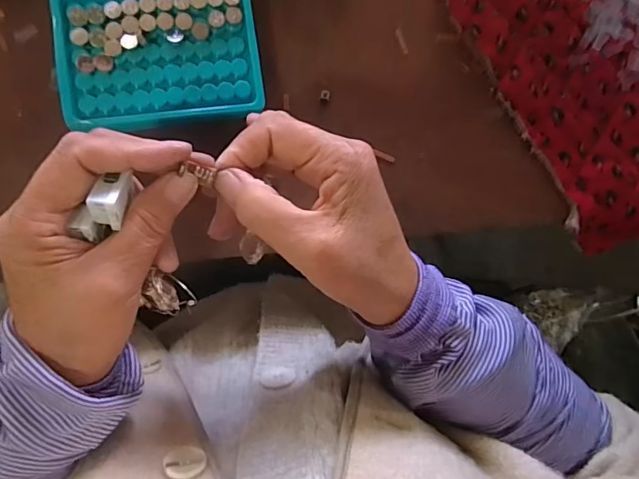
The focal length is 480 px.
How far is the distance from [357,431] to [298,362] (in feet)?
0.315

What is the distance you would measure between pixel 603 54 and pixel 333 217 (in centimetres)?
32.2

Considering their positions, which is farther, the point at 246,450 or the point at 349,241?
the point at 246,450

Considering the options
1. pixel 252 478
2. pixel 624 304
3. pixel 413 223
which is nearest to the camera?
pixel 252 478

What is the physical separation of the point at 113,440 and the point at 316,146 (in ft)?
0.638

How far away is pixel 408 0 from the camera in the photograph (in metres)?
0.385

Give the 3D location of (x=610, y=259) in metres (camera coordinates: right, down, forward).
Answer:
(0.378, 0.026, 0.639)

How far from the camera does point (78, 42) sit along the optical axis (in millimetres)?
314

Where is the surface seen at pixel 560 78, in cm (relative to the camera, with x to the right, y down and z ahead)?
(19.8, -13.3, 39.9)

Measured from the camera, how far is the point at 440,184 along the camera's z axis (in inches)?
15.48

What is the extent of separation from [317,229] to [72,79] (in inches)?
8.39

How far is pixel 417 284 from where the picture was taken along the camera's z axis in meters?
0.260

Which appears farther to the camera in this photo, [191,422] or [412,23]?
[412,23]

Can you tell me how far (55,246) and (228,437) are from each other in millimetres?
154

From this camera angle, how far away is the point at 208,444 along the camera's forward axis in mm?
276

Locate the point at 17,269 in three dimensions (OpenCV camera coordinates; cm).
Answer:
(-13.6, 1.3, 21.3)

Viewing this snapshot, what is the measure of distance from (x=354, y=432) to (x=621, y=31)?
0.393 m

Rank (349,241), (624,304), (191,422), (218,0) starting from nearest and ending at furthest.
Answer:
(349,241) < (191,422) < (218,0) < (624,304)

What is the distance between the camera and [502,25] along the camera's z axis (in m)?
0.389

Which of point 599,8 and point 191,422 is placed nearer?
point 191,422

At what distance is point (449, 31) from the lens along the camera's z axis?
387 millimetres

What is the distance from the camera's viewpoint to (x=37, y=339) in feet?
0.722

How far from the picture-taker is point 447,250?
3.633ft
